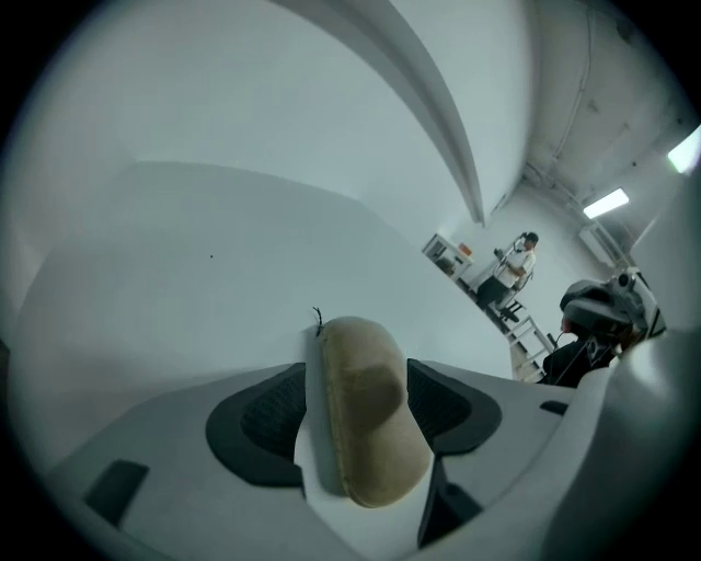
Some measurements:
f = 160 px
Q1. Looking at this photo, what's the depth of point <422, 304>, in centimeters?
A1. Roughly 37.4 centimeters from the viewpoint.

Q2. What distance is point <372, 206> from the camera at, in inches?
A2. About 41.2 inches.

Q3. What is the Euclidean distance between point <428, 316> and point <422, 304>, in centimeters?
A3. 3.7 centimeters

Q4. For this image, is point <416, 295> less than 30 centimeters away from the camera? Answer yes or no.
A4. no

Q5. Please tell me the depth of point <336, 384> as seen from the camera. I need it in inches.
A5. 4.3 inches, roughly.

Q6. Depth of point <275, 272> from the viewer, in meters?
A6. Around 0.232 meters.

